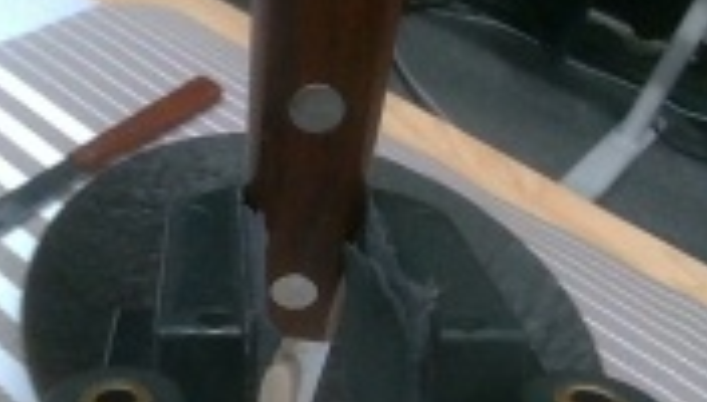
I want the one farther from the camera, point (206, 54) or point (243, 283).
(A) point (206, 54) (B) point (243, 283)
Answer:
A
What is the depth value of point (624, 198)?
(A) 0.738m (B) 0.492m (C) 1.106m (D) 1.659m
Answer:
D
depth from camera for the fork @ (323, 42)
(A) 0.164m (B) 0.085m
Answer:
B
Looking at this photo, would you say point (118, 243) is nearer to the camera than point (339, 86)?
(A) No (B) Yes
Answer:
A
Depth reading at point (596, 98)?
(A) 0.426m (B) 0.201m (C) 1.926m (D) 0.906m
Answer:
C
